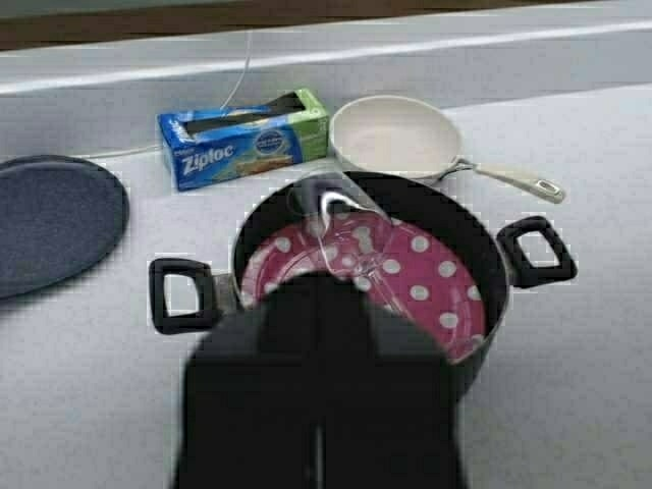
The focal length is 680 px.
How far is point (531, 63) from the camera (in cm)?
87.6
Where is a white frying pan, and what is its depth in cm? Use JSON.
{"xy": [392, 134], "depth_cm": 82.8}
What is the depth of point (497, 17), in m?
0.825
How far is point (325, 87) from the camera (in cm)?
80.3
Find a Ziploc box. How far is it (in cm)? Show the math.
Position in the image: (220, 145)
Edge pixels: (166, 154), (327, 119)
Size in pixels = √((327 - 166)² + (154 - 119)²) = 165 px
Real size ≈ 18.1 cm
Distance = focal length × real size / size in pixels = 680 × 18.1 / 165 = 74.6 cm
